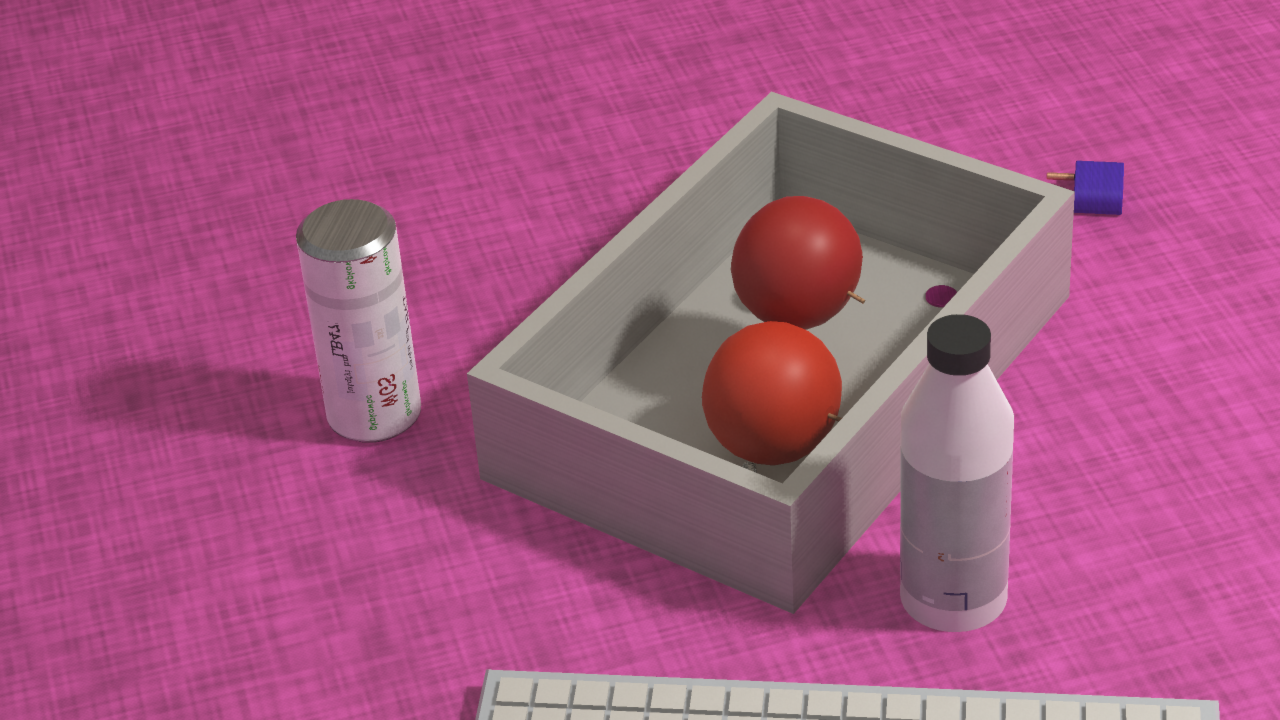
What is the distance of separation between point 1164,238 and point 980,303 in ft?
0.651

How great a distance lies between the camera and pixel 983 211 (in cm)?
159.2

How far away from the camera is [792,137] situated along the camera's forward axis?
164.7 cm

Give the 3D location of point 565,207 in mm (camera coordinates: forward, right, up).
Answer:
(1702, -45, 93)

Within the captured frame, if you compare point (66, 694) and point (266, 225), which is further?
point (266, 225)

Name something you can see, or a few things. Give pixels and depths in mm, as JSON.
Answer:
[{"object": "can", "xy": [359, 319], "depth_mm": 1484}, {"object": "coin", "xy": [939, 295], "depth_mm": 1608}]

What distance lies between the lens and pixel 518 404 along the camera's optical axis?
57.39 inches

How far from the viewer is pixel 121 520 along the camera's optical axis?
4.945 feet

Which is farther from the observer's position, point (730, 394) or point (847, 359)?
point (847, 359)

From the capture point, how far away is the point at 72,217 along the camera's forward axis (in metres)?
1.723

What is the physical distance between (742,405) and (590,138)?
0.349 meters

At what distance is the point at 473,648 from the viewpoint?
1.418m

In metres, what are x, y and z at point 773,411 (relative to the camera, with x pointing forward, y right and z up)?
(1.457, 0.070, -0.027)

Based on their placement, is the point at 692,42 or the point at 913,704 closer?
the point at 913,704

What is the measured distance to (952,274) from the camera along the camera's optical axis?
162.5 centimetres

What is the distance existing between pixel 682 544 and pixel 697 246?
0.233 meters

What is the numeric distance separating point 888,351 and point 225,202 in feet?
1.424

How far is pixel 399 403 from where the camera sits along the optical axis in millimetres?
1530
